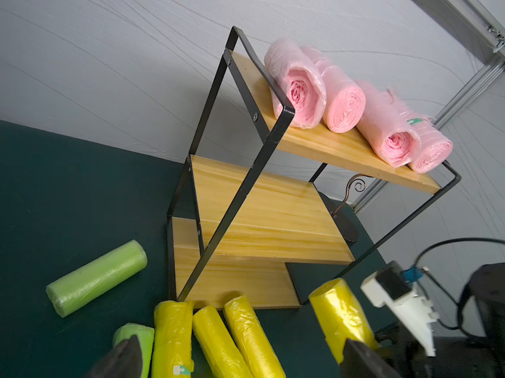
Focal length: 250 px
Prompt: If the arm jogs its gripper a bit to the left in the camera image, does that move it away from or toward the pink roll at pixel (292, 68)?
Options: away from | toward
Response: away from

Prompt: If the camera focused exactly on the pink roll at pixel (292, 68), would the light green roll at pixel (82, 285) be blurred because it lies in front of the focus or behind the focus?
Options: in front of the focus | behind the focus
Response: behind the focus

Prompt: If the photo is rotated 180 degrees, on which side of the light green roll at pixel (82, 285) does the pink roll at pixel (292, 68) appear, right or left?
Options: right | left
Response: left

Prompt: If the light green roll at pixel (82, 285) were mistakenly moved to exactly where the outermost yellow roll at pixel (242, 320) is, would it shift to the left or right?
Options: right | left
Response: right

